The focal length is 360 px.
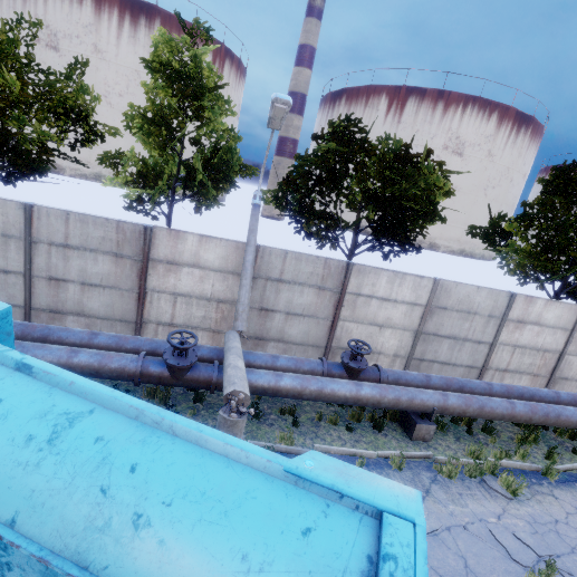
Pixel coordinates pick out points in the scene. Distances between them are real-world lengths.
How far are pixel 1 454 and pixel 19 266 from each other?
24.8 feet

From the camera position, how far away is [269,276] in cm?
1046

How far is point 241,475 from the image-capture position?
3.34 metres

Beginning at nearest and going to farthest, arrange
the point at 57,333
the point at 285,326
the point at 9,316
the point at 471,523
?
the point at 9,316, the point at 471,523, the point at 57,333, the point at 285,326

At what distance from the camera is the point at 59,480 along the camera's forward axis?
3156mm

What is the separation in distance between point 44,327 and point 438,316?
11.2m

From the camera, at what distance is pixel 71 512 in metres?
3.01

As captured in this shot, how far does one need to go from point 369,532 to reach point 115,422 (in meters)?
2.65

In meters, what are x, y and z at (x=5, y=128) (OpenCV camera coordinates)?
(-8.61, -4.84, 10.51)

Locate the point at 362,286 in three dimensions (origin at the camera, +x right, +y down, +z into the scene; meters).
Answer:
(2.24, -0.06, 11.04)

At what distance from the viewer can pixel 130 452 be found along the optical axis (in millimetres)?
3357

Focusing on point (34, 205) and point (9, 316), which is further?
point (34, 205)

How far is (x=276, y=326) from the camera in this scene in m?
11.0

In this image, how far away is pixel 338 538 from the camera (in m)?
3.00

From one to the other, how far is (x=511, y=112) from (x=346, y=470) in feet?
297

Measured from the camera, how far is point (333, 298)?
36.2ft

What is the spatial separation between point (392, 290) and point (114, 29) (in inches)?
2826

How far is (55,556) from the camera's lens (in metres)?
2.90

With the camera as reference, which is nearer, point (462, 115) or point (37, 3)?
point (37, 3)

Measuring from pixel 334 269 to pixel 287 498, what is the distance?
8043mm

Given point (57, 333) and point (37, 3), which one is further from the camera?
point (37, 3)

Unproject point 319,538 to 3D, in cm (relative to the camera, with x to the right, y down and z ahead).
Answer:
(26, 209, 299)

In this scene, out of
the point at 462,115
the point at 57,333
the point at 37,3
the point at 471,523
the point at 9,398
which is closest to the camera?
the point at 9,398
